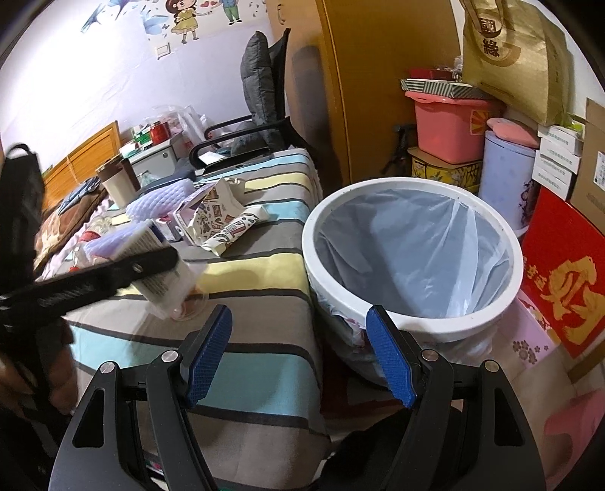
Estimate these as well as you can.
(1) How far does the camera sit from the striped tablecloth at pixel (264, 272)?
Options: 0.532 m | 0.335 m | 0.211 m | 0.845 m
Solution: 0.211 m
(2) How far does the camera sit from pixel (180, 99)?
Options: 1.018 m | 0.645 m
Solution: 1.018 m
(3) How far does the camera sit from pixel (293, 278)?
Options: 0.325 m | 0.200 m
Solution: 0.200 m
(4) How far does the camera sit from the bin at pixel (310, 257)?
Options: 0.316 m | 0.207 m | 0.136 m | 0.482 m
Solution: 0.207 m
(5) How far does the camera sit from pixel (413, 90)?
Options: 0.968 m | 0.259 m | 0.134 m | 0.501 m
Solution: 0.501 m
